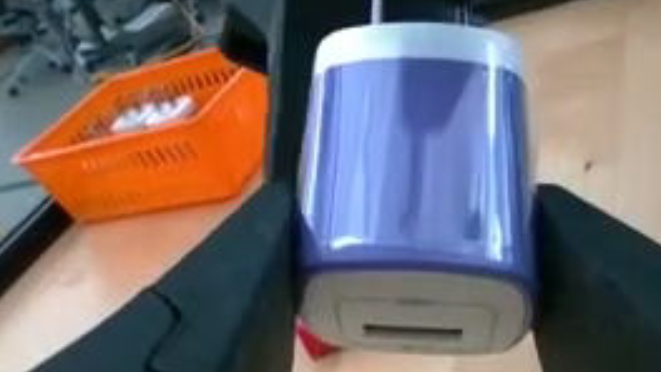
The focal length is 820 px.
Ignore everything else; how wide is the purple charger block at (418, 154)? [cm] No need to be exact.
3 cm

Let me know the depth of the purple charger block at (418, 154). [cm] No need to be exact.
9 cm

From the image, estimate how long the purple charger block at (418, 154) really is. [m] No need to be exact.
0.04 m

